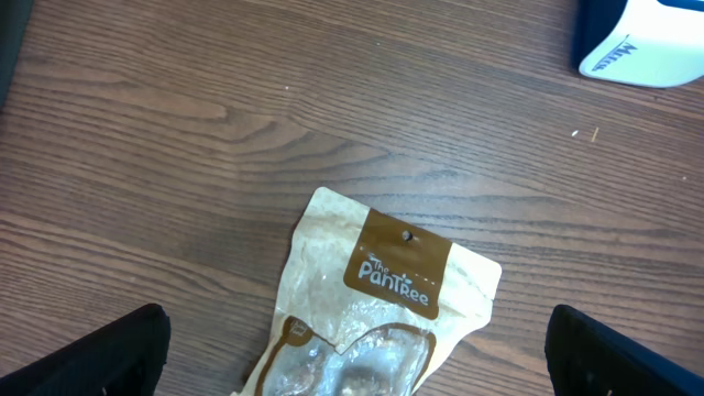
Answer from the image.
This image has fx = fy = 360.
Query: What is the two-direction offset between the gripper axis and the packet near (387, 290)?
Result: Right by 2.6 cm, then down by 10.8 cm.
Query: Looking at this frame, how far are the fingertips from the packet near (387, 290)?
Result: 18.0 cm.
